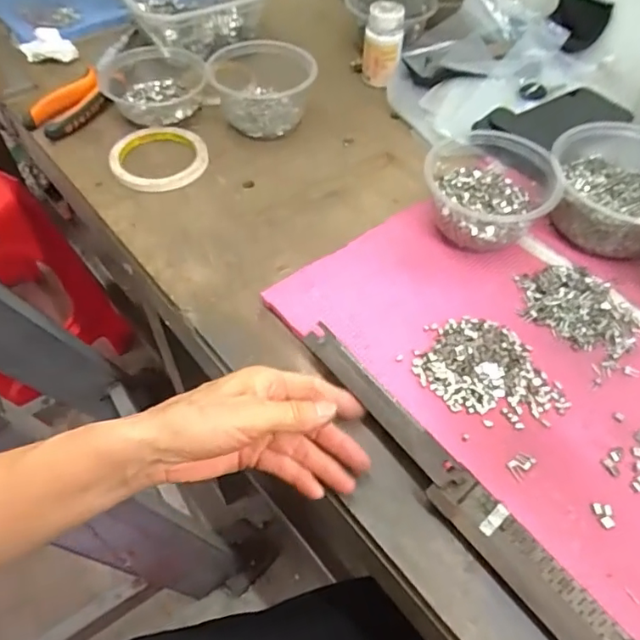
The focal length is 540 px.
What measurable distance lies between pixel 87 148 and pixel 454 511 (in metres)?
0.499

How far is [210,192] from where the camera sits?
55.3cm

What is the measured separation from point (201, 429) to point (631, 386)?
318mm

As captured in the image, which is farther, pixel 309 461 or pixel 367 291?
pixel 367 291

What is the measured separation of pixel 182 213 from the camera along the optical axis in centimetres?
53.3

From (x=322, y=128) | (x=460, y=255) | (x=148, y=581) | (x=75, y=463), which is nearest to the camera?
(x=75, y=463)

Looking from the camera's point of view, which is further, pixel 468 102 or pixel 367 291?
pixel 468 102

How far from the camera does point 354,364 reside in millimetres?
394

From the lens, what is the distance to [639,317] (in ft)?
1.451

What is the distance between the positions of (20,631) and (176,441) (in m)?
0.881

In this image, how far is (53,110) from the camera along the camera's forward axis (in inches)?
23.56

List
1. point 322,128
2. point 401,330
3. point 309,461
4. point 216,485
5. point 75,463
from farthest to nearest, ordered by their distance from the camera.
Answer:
point 216,485, point 322,128, point 401,330, point 309,461, point 75,463

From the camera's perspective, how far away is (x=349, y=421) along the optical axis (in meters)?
0.390

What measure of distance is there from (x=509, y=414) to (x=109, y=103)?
53.2 centimetres

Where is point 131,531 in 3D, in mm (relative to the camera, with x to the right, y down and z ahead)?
(-250, 280, 715)

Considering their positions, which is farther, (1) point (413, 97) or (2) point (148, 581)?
(2) point (148, 581)

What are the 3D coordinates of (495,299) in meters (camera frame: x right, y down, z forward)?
(0.149, -0.018, 0.458)

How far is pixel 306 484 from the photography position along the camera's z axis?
13.80 inches

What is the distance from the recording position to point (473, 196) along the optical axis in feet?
1.584

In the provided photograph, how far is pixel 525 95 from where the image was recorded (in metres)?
0.633

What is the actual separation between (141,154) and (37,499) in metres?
0.377

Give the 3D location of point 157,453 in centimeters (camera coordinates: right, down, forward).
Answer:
(-9.6, 7.9, 31.8)

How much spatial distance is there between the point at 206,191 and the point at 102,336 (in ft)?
2.411
